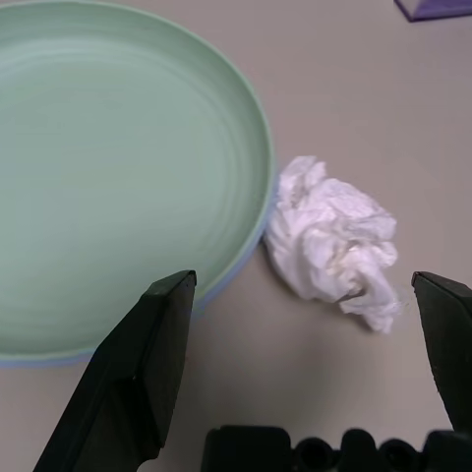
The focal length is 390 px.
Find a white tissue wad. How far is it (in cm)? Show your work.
Location: (329, 233)
Opposite edges: (315, 298), (362, 193)
Size in the image = sqrt((362 - 315)**2 + (298 - 193)**2) = 115 px
Physical size ~ 5.7 cm
Distance = focal length * physical size / size in the image = 390 * 5.7 / 115 = 19.3 cm
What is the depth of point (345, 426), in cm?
17.3
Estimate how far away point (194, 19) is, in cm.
27.7
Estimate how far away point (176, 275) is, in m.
0.115
